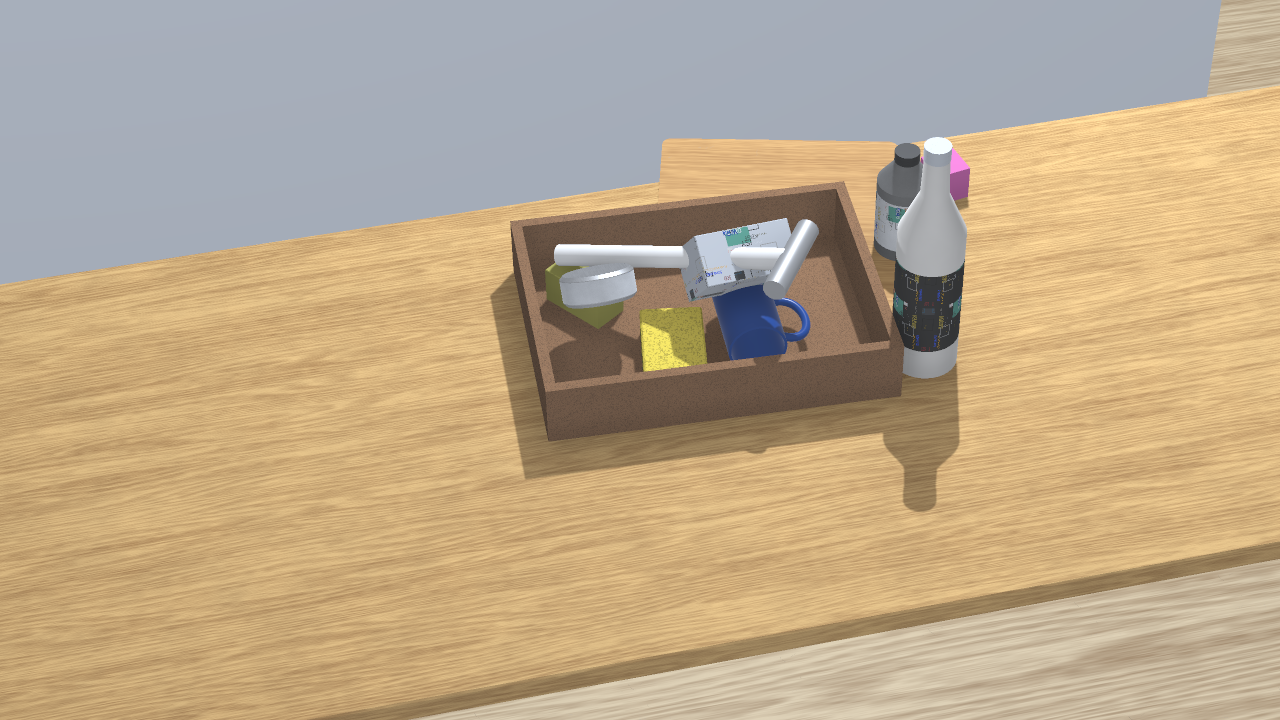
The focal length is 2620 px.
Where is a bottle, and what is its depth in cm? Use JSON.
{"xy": [930, 269], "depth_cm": 285.1}
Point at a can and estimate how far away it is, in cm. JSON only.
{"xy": [598, 285], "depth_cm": 291.7}
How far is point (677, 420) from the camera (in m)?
2.905
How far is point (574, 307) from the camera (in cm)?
293.8
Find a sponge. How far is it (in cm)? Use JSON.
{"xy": [672, 338], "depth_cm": 295.8}
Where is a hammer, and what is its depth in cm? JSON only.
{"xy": [678, 257], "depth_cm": 295.2}
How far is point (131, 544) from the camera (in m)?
2.792
